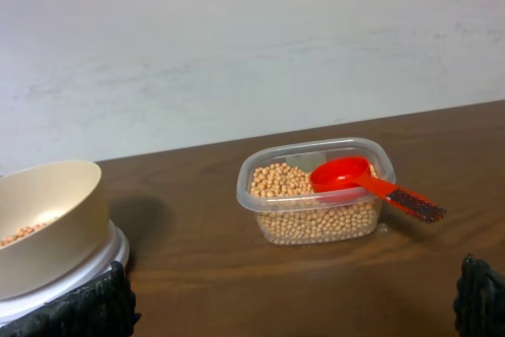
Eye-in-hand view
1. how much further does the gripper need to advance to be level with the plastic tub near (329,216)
The plastic tub near (329,216) is 205 mm ahead.
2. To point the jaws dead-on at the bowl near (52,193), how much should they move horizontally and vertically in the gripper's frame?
It's 278 mm left and 101 mm down.
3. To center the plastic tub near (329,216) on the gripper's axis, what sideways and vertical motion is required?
It's 38 mm right and 94 mm down.
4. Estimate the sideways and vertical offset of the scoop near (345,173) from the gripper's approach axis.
Go 57 mm right and 66 mm down.
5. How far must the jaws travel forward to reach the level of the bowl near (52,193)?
That'd be 265 mm.
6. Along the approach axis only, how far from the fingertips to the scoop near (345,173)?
Around 246 mm to go.
